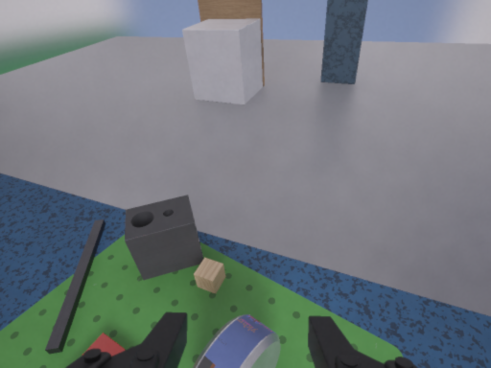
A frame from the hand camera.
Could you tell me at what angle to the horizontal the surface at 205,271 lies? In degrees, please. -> 1
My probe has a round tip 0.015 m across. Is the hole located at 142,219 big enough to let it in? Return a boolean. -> True
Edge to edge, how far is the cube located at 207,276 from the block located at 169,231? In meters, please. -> 0.012
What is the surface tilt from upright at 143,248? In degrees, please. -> 0
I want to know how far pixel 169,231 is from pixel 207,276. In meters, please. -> 0.065
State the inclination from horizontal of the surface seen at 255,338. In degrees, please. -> 27
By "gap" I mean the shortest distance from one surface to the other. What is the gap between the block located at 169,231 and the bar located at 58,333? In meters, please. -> 0.063
